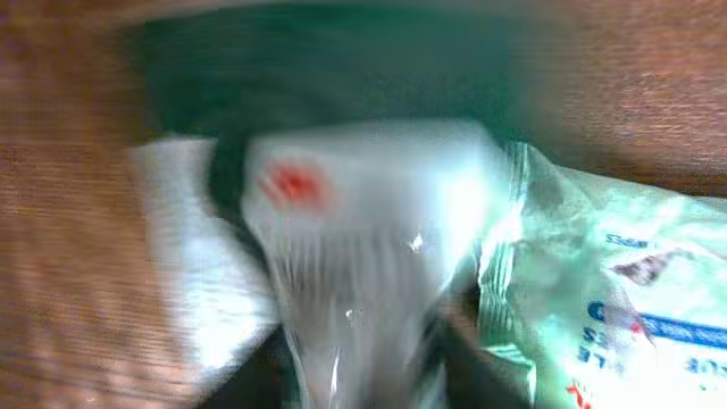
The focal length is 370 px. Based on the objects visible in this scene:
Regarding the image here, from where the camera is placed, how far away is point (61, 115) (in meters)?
0.15

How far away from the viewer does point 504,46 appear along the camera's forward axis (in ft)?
0.36

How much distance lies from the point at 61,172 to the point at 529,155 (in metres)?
0.18

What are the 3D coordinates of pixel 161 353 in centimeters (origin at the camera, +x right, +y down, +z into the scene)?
(-9.2, 6.7, 16.5)

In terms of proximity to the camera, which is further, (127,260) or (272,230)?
(127,260)

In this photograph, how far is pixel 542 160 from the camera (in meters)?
0.11

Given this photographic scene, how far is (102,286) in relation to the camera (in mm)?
164

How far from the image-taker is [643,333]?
0.09 metres

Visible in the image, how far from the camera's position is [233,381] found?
0.206 ft

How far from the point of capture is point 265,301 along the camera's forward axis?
0.15m

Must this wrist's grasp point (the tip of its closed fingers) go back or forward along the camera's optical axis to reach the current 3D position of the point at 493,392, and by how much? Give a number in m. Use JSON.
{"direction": "back", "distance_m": 0.037}

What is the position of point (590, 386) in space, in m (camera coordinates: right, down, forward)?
(0.058, 0.046, 0.093)

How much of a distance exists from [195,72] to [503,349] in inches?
5.42

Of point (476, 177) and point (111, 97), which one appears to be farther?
point (111, 97)

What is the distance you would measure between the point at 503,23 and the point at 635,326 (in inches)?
3.52

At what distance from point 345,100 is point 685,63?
9.7 centimetres

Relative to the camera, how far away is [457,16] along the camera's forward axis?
110 millimetres

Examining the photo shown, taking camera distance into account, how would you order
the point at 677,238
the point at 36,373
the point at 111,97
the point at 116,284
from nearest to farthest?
the point at 677,238
the point at 111,97
the point at 116,284
the point at 36,373

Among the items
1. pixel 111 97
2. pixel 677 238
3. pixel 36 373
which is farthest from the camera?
pixel 36 373

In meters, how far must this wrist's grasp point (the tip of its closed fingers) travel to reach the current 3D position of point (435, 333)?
0.02

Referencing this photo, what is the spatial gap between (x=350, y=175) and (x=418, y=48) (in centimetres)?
4.5

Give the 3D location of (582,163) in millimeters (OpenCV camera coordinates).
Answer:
(67, -13, 112)

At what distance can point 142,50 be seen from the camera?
5.29 inches

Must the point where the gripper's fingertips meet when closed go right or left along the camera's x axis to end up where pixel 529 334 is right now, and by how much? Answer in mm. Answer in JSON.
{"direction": "right", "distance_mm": 47}

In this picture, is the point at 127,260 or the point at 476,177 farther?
the point at 127,260

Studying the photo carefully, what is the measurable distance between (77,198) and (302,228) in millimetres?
112

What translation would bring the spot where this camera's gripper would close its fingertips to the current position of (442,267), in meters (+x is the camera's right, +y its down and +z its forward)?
(0.026, -0.014, 0.022)
